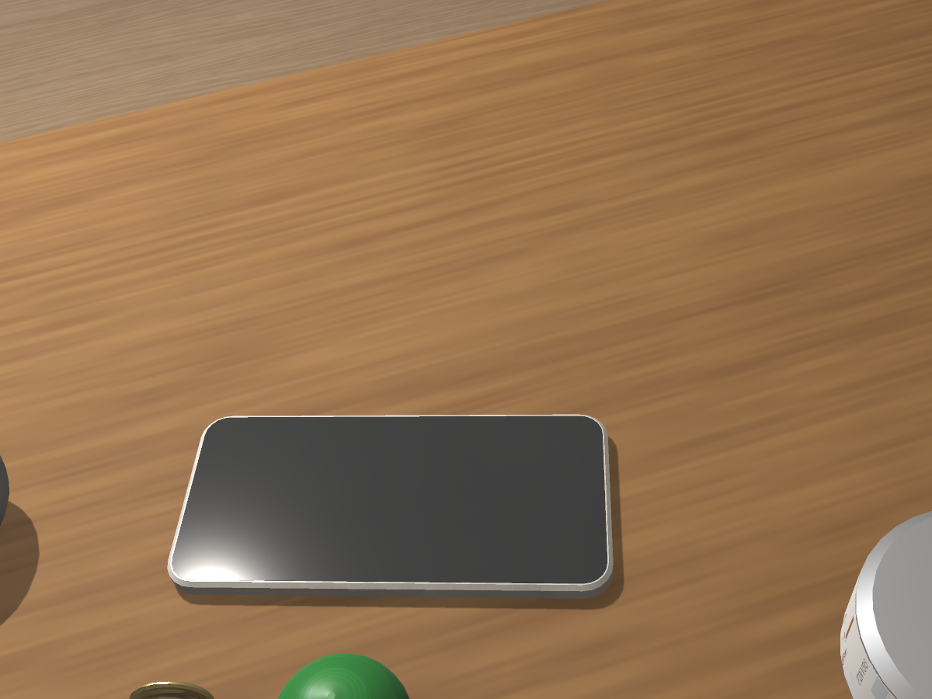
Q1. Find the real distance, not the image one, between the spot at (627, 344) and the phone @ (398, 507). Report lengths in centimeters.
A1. 12.2 cm

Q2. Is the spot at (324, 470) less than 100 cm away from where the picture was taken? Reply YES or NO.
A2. YES

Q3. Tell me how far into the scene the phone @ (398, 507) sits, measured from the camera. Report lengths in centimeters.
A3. 39.4 cm

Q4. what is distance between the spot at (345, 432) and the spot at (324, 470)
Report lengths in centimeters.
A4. 1.8 cm

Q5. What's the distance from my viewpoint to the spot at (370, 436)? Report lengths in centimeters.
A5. 41.7 cm

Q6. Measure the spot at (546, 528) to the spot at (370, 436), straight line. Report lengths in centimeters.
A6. 7.9 cm

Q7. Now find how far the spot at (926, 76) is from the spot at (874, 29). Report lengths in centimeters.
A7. 4.8 cm

